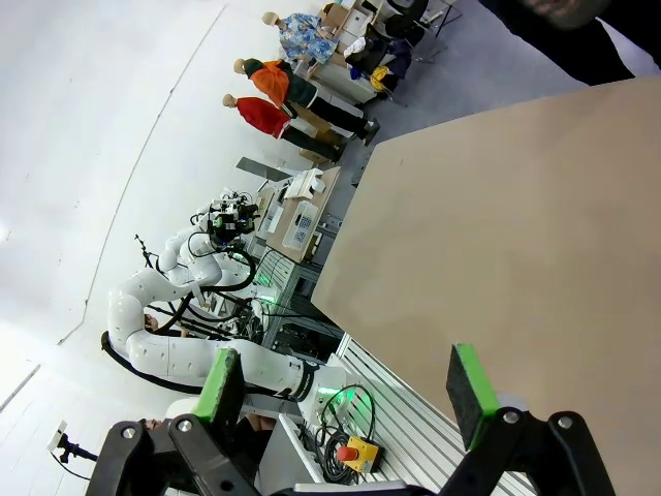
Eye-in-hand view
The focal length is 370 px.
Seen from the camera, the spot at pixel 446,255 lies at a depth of 70 centimetres.
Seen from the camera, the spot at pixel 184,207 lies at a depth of 411 centimetres.
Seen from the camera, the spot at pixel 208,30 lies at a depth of 371 centimetres.
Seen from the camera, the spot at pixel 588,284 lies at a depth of 41 centimetres.
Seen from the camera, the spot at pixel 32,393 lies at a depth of 220 centimetres.
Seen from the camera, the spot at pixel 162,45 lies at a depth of 357 centimetres.
